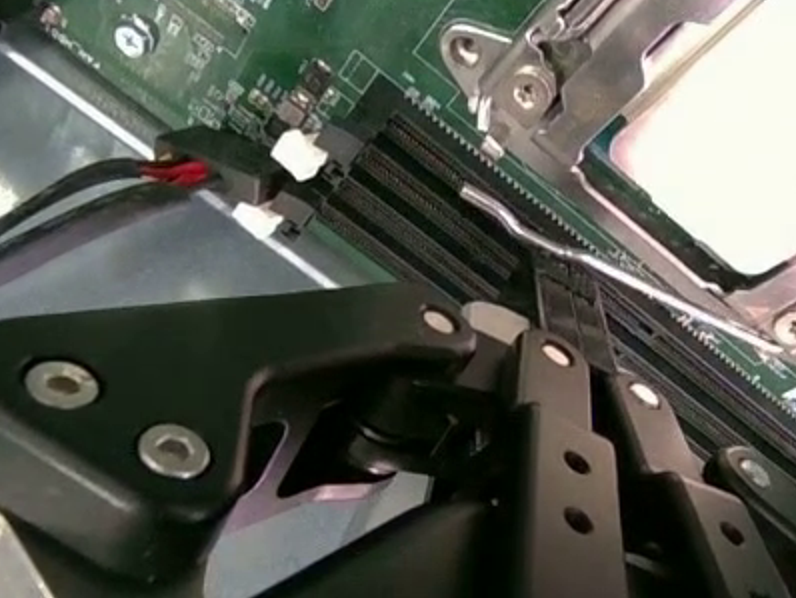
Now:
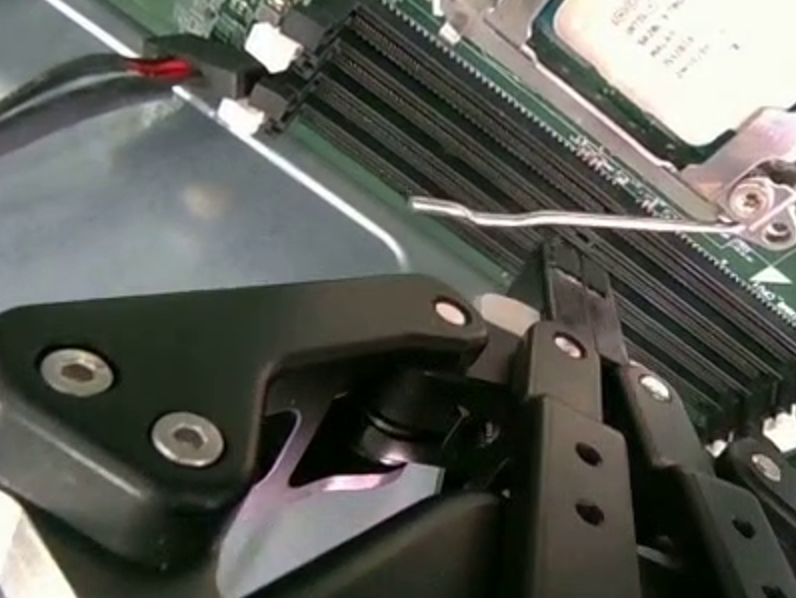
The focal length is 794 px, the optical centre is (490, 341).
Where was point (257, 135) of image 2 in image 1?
[273, 235]
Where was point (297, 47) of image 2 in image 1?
[328, 155]
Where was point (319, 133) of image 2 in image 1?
[338, 232]
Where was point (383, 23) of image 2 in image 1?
[418, 130]
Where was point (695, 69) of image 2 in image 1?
[755, 203]
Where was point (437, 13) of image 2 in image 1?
[481, 127]
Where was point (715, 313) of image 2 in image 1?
[742, 425]
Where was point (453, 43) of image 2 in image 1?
[496, 157]
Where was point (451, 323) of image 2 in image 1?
moved
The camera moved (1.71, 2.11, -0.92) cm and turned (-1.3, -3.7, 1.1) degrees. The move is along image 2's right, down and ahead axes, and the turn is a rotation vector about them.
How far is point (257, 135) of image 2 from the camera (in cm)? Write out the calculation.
Match in image 1: (273, 235)
Lens distortion: small
Corrected for the turn = (273, 235) rotated by (1.3, 3.7, -1.1) degrees = (324, 222)
Parallax in y = 222 - 135 = 87 px
Pixels from centre = 222 - 341 = -119 px
Depth = (focal length · move down - pixels from centre · move ahead) / parallax = (794 · 2.11 - (-119) · (-0.92)) / 87 = (1675.34 - 109.48) / 87 = 1565.86 / 87 = 18.0 cm
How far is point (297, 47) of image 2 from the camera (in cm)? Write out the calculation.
Match in image 1: (328, 155)
Lens distortion: small
Corrected for the turn = (328, 155) rotated by (1.3, 3.7, -1.1) degrees = (376, 141)
Parallax in y = 141 - 47 = 94 px
Pixels from centre = 141 - 341 = -200 px
Depth = (focal length · move down - pixels from centre · move ahead) / parallax = (794 · 2.11 - (-200) · (-0.92)) / 94 = (1675.34 - 184) / 94 = 1491.34 / 94 = 15.9 cm
